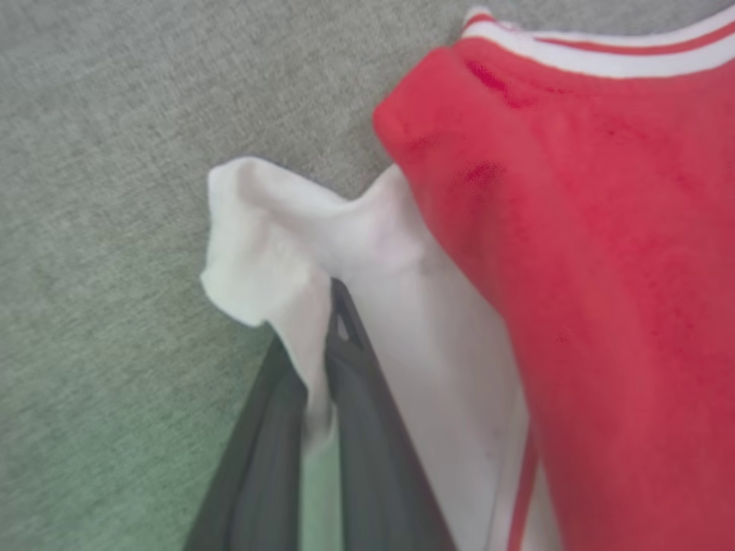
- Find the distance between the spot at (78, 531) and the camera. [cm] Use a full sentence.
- The camera is separated from the spot at (78, 531) by 8.2 centimetres.
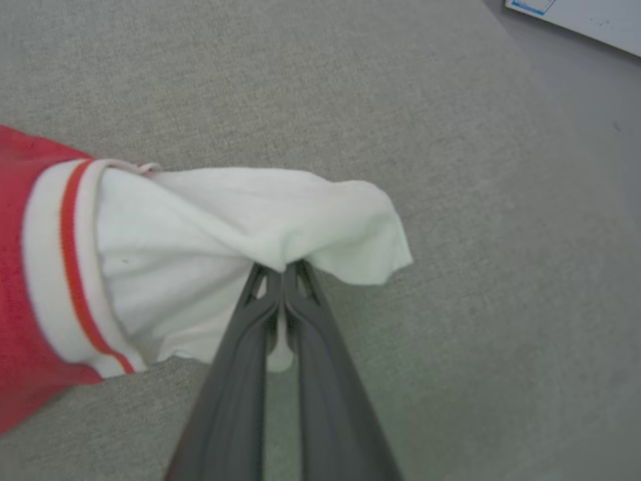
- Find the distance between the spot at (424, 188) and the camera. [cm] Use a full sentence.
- The camera is separated from the spot at (424, 188) by 17.5 centimetres.
